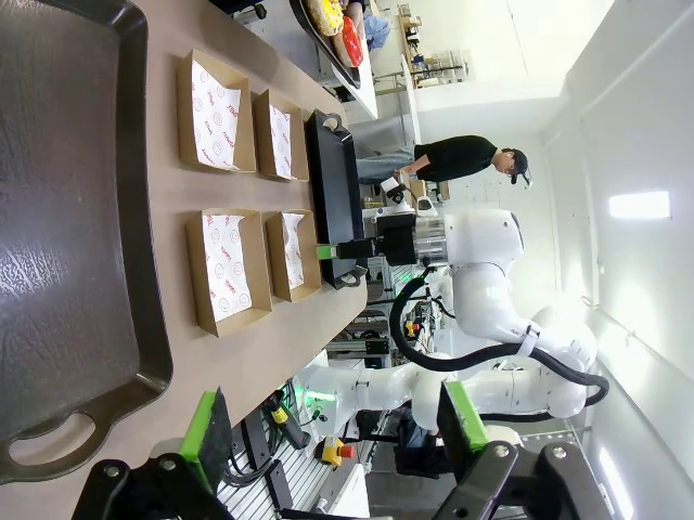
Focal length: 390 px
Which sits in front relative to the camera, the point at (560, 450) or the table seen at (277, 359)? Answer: the point at (560, 450)
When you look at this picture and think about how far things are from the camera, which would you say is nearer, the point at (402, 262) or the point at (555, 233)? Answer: the point at (402, 262)
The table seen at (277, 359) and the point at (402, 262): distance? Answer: 0.26 m
